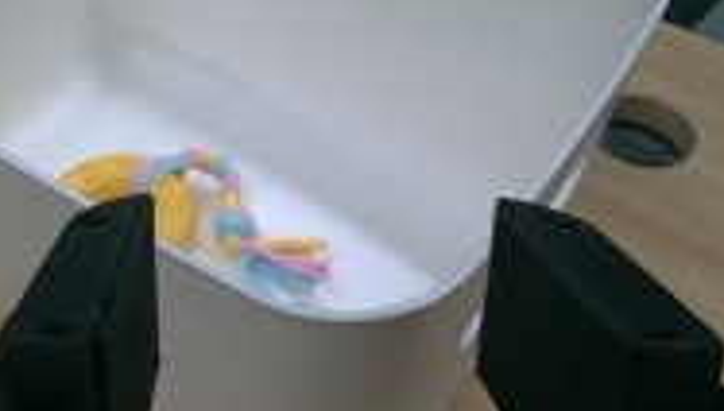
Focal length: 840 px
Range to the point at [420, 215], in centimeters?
37.4 centimeters
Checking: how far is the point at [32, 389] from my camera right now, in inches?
2.7 inches
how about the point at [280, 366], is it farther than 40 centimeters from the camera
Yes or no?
no
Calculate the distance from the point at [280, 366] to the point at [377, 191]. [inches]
7.6 inches
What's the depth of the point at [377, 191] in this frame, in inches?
15.0 inches
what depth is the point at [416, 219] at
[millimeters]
373 millimeters
